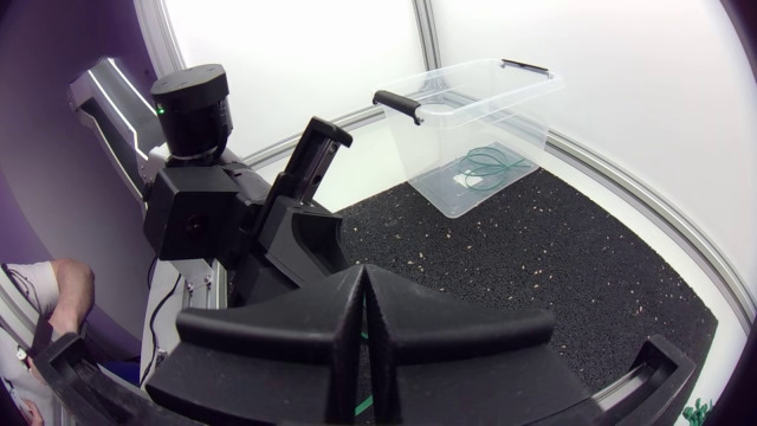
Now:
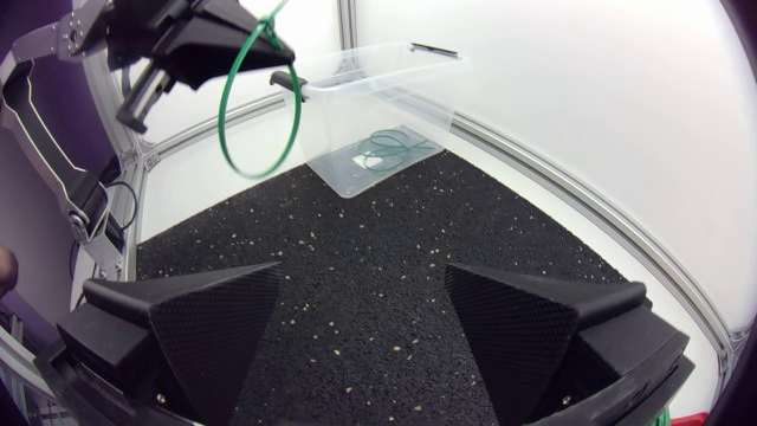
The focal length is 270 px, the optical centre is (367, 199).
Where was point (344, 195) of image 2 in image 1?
[450, 216]
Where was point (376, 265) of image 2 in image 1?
[485, 286]
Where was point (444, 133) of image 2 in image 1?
[539, 151]
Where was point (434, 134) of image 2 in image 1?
[530, 152]
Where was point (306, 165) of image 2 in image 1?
[408, 183]
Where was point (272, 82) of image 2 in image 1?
[376, 101]
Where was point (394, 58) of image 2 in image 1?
[487, 75]
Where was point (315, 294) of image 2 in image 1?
[428, 314]
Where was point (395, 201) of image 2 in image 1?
[499, 221]
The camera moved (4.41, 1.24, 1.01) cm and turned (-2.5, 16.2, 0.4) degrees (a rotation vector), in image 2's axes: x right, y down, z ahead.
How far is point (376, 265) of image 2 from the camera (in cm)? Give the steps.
In image 1: (485, 286)
Lens distortion: too large to triangulate
Depth: about 31.3 cm
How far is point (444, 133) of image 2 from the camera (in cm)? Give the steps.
In image 1: (539, 151)
Lens distortion: too large to triangulate
Depth: about 45.6 cm
